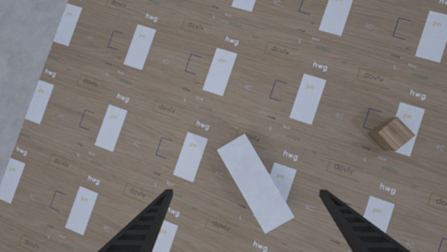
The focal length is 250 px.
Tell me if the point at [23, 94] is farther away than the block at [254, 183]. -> yes
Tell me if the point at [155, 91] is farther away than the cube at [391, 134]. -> yes
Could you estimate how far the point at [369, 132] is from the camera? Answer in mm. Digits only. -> 395
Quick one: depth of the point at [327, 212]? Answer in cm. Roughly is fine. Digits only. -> 39
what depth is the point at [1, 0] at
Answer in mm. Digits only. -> 1219
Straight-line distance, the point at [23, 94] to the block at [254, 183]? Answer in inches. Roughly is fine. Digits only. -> 51
